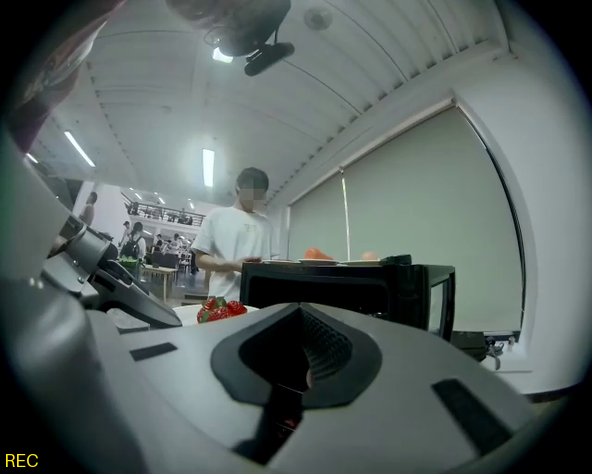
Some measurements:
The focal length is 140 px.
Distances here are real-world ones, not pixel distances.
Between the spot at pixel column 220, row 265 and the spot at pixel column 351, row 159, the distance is 6.3 ft.
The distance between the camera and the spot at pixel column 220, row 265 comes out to 1.9 ft.
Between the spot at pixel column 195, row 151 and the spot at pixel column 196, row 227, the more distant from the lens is the spot at pixel column 196, row 227.
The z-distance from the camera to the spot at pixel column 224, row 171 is 8.1 ft.
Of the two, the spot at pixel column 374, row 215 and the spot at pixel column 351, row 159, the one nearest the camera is the spot at pixel column 374, row 215.
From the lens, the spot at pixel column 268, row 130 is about 5.5 ft away.
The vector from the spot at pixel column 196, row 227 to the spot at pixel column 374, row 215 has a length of 14.5 ft.
